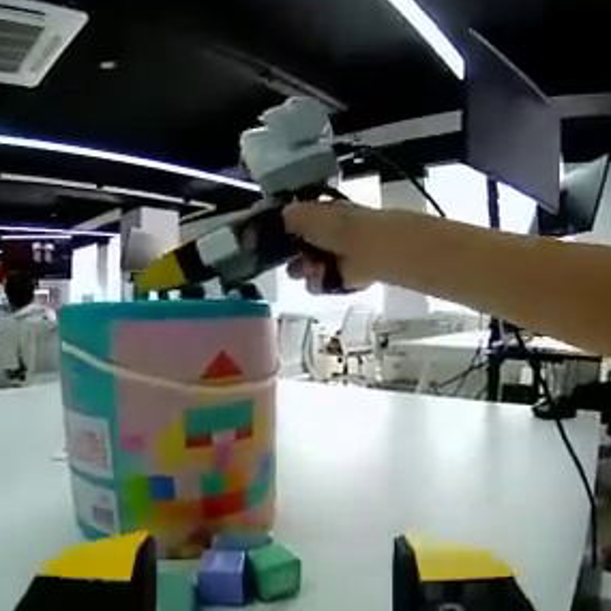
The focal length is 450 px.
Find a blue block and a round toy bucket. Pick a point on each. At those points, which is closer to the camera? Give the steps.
Blue block: at (221, 582), depth ≈ 26.5 cm
Round toy bucket: at (170, 380), depth ≈ 31.2 cm
Compare the depths: 26.5 < 31.2
Answer: blue block
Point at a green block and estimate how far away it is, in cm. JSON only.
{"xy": [273, 562], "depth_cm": 27.4}
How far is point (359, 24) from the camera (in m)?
2.547
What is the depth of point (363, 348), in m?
4.784
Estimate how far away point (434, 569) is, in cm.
8.0
